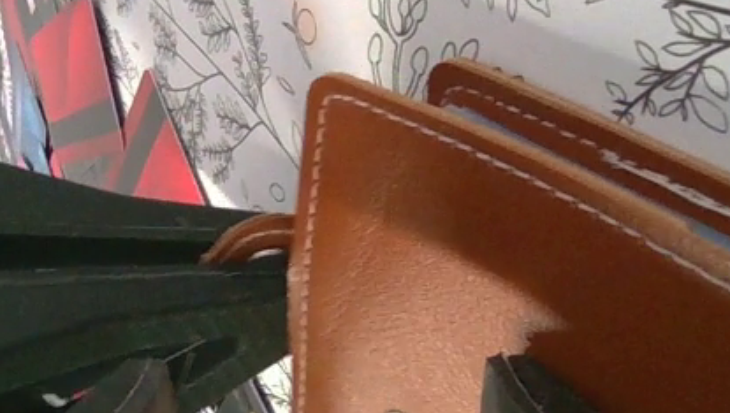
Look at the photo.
From the lens, pixel column 549, row 183 is about 9 centimeters away.
From the viewpoint of this photo, pixel column 676, row 336 is 8 centimeters away.
The z-distance from the camera to pixel column 190, row 13 is 18 centimeters.
Between pixel column 273, row 136 and pixel column 711, row 303, the one that lies farther from the camera is pixel column 273, row 136.
By my estimate, pixel column 540, row 192 is 9 centimeters from the camera.
